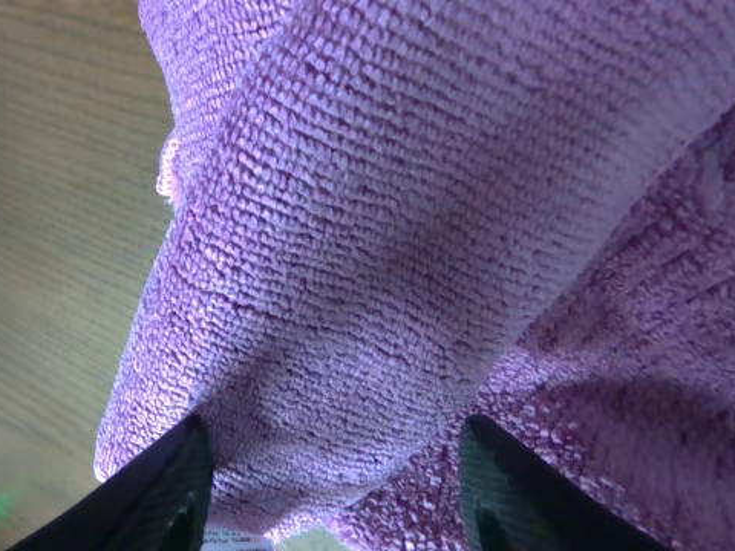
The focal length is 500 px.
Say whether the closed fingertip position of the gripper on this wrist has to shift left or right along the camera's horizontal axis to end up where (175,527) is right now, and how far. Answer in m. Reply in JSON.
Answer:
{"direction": "left", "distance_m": 0.022}

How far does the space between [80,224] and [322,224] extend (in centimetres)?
12.1

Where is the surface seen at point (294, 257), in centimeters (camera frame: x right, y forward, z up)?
(-1.1, 7.4, 0.3)

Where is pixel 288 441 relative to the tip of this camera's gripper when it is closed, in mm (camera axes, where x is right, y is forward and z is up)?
(-7, -5, 4)

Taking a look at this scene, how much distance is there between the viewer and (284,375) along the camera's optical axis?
0.08 metres

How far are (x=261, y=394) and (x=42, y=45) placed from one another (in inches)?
4.90

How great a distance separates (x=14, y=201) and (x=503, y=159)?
0.17m

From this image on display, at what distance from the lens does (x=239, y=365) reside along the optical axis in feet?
0.27

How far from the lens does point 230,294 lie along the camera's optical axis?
0.08 meters

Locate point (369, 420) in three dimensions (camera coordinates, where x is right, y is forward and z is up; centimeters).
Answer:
(0.0, 8.8, -2.5)

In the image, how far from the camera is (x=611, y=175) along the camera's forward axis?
7.5 centimetres

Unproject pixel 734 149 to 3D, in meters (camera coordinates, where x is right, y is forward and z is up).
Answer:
(0.060, 0.086, 0.021)

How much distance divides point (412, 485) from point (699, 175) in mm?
83

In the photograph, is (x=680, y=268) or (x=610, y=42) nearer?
(x=610, y=42)

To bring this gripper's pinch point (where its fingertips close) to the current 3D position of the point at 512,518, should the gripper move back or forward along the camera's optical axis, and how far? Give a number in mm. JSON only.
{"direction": "back", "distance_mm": 22}

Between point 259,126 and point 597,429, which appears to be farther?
point 597,429

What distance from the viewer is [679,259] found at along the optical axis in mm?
91

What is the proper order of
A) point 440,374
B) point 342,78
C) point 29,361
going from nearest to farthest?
point 342,78 < point 440,374 < point 29,361

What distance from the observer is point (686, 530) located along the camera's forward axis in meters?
0.10

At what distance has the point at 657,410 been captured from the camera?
101mm

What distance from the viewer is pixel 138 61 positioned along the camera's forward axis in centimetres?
12.6

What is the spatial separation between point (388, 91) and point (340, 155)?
0.01 metres

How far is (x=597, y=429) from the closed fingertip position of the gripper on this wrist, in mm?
52

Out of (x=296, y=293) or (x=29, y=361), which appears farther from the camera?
(x=29, y=361)

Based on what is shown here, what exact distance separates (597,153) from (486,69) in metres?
0.02

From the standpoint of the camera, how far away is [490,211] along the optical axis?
7.4 cm

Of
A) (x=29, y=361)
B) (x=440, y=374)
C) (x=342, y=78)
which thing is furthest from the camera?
(x=29, y=361)
